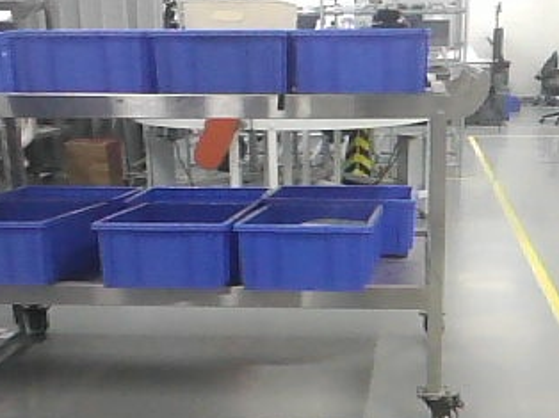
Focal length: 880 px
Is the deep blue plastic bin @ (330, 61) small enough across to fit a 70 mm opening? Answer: nope
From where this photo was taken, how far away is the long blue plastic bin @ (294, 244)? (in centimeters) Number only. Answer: 214.5
